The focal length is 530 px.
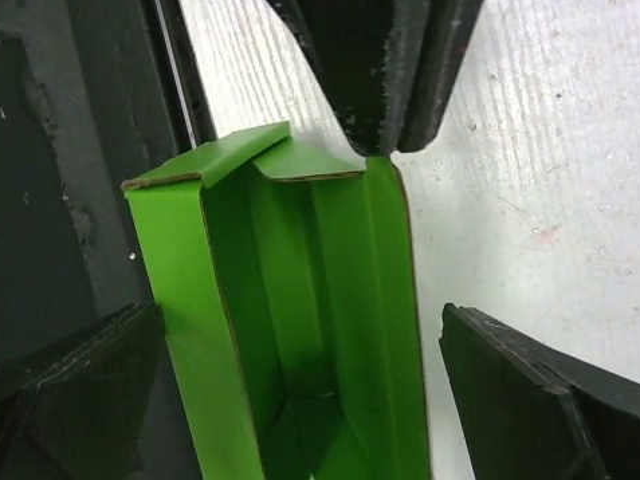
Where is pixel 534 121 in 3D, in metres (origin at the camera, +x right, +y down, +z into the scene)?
(0.085, -0.047, 0.211)

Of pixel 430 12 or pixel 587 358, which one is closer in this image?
pixel 430 12

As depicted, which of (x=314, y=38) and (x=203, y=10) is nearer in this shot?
(x=314, y=38)

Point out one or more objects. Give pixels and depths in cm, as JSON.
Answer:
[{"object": "paper box", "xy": [291, 353], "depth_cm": 23.2}]

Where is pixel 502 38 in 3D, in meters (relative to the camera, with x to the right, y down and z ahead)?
(0.072, -0.079, 0.208)

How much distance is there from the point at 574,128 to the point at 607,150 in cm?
1.5

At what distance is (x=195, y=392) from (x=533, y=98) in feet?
0.546

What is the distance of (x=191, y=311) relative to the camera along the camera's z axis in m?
0.142

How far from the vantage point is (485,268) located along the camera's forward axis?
0.223 m

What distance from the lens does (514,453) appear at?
0.343ft

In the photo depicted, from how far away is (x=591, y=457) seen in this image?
0.080 m

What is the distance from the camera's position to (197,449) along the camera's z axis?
16.1 centimetres

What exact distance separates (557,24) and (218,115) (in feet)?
0.466

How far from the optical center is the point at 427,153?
21.9cm

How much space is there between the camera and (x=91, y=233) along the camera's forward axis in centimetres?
24.9

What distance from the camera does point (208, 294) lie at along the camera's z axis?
0.139 m

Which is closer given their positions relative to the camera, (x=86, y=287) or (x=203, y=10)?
(x=203, y=10)

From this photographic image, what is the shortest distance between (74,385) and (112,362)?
1.6 centimetres
